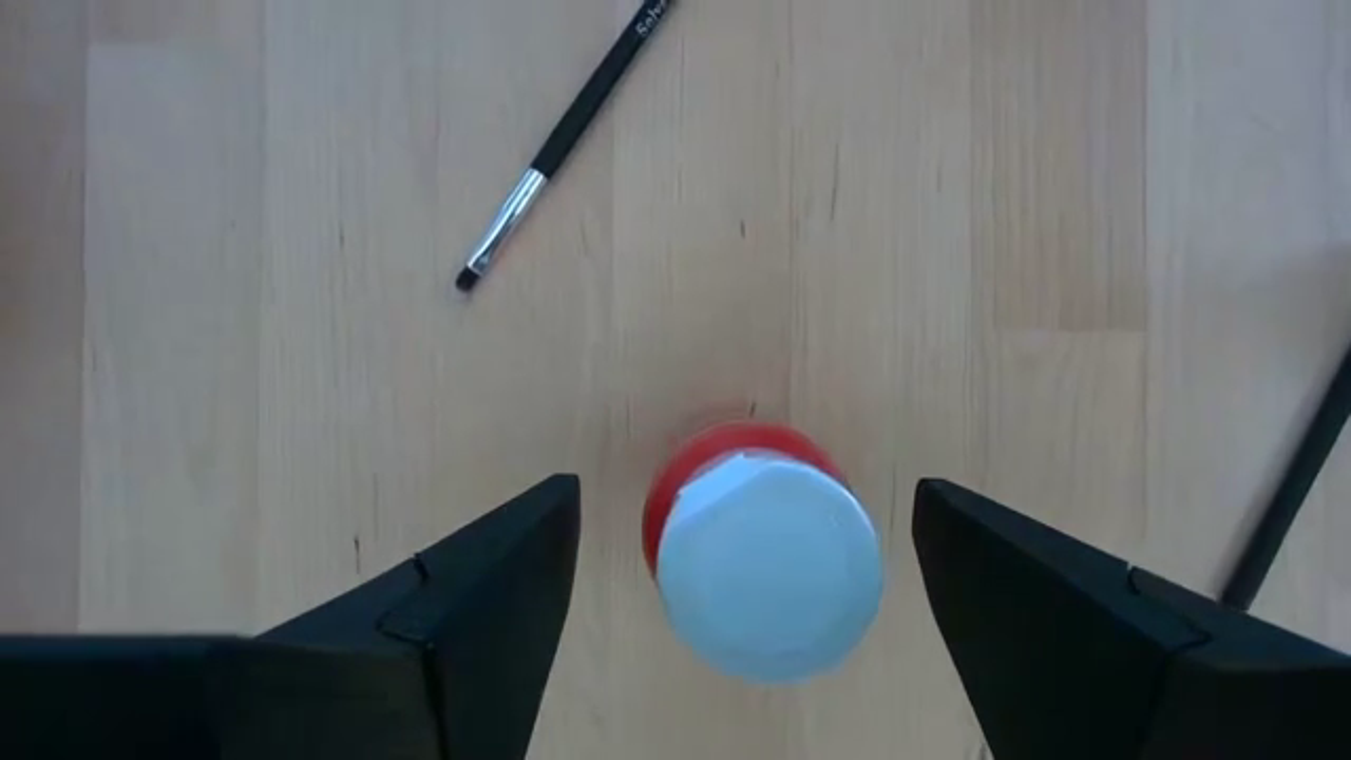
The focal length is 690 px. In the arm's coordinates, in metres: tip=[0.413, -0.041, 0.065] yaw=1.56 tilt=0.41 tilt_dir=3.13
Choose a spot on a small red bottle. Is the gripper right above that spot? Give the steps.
Small red bottle: at (750, 554)
Where the gripper would land: (745, 505)
Error right in the picture ≈ -0.002 m
Error up in the picture ≈ -0.003 m
Picture right, in the arm's axes = (cos(yaw), sin(yaw)) = (cos(1.56), sin(1.56)) = (0.011, 1.000)
Picture up, in the arm's axes = (-sin(yaw), cos(yaw)) = (-1.000, 0.011)
Move = error right × picture right + error up × picture up = -0.002 × (0.011, 1.000) + (-0.003) × (-1.000, 0.011) = (0.003, -0.002) m
New position = tip + move = (0.413, -0.041) + (0.003, -0.002) = (0.416, -0.043) m
Distance to move = √(0.003² + (-0.002)²) = 0.004 m
Lined up (within 0.02 m)? 0.004 < 0.02, so yes
